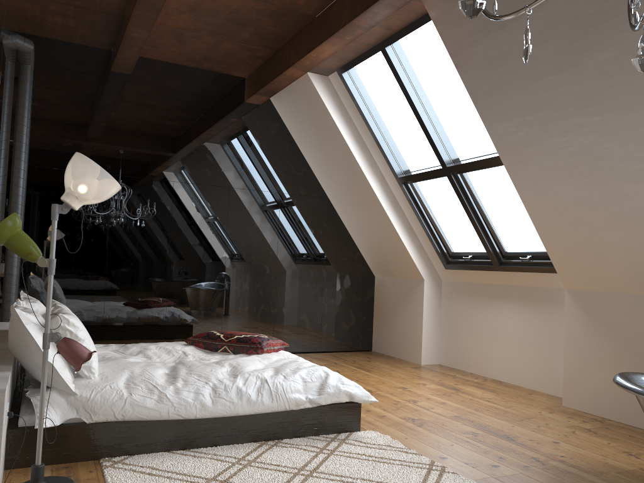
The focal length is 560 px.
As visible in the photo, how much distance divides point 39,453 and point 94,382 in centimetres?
57

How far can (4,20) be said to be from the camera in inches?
144

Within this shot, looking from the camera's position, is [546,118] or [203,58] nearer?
[546,118]

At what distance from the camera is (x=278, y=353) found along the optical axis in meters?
4.28

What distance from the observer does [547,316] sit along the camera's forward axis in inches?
209

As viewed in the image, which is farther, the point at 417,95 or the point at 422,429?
the point at 417,95

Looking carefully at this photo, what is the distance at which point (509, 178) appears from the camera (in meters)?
4.98

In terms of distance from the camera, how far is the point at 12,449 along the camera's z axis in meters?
2.83

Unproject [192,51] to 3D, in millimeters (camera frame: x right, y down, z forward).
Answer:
(-1397, -2057, 6030)

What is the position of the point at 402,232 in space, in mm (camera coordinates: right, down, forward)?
(933, -106, 6487)

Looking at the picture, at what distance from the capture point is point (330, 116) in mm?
6119

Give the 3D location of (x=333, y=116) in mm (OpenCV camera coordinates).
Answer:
(128, -1375, 6112)

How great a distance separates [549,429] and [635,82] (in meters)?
2.41

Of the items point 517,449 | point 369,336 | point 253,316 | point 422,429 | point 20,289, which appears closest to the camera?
point 517,449

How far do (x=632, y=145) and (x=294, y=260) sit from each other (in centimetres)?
428

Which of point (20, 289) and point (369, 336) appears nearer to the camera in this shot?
point (20, 289)

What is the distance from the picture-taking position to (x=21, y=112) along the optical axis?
18.0 feet

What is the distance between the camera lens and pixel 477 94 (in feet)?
14.2

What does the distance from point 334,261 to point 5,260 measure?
148 inches

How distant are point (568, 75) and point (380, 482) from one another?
9.08 feet

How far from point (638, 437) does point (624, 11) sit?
283 centimetres

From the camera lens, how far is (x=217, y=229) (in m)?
6.62

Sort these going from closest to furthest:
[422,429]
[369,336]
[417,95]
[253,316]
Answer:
[422,429] < [417,95] < [253,316] < [369,336]
